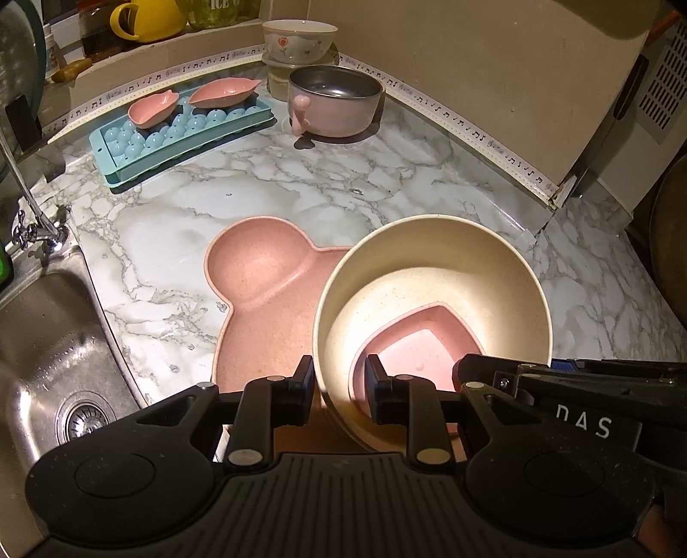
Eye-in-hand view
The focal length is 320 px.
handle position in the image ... (301,115)
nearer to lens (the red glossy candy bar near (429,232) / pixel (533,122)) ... Not in view
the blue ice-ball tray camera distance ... 340 mm
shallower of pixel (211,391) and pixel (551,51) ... Pixel (211,391)
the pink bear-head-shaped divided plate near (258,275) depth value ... 225 mm
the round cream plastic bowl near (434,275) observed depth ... 175 mm
